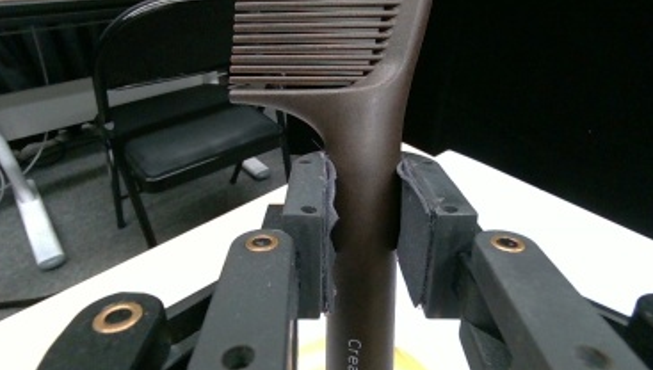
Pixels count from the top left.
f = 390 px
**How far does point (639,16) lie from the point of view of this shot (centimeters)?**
That's 71.5 centimeters.

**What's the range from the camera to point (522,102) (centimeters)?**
Close to 95.1 centimeters.

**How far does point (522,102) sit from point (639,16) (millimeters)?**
Roughly 283 millimeters.

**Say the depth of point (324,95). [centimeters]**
Roughly 9.7 centimeters from the viewpoint.

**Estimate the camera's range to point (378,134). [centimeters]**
Depth: 9.8 centimeters.

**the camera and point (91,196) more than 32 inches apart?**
yes

